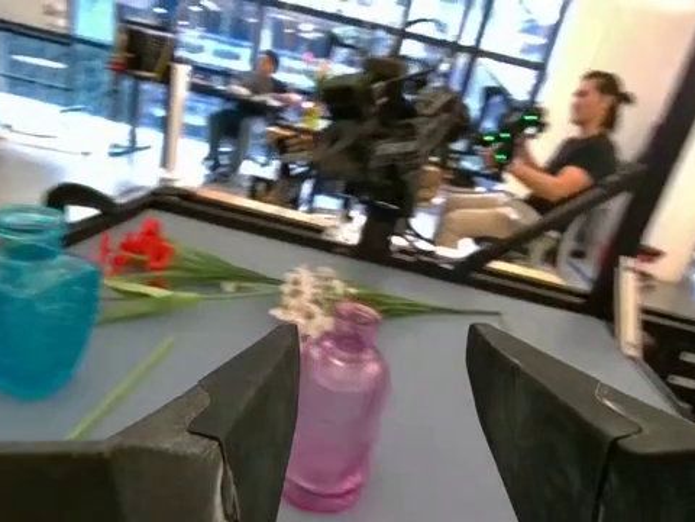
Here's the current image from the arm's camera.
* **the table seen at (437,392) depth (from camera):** 0.46 meters
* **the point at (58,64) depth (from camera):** 3.87 meters
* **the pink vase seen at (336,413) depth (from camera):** 0.28 meters
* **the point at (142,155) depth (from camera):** 4.01 meters
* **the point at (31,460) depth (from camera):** 0.03 meters
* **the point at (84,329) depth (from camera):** 0.34 meters
